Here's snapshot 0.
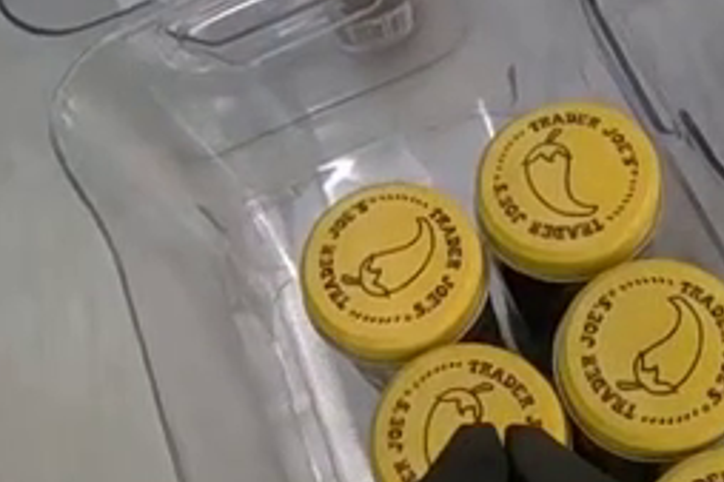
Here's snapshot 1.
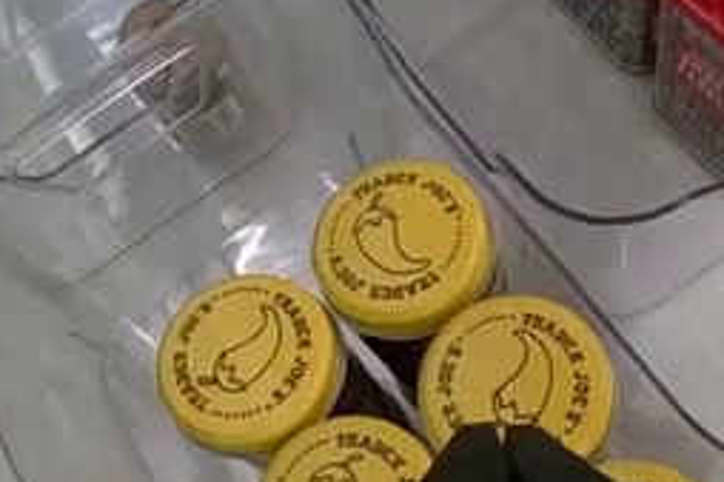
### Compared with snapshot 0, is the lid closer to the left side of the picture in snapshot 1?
Yes

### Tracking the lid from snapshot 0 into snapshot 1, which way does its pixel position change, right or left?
Left

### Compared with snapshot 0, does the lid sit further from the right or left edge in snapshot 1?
Right

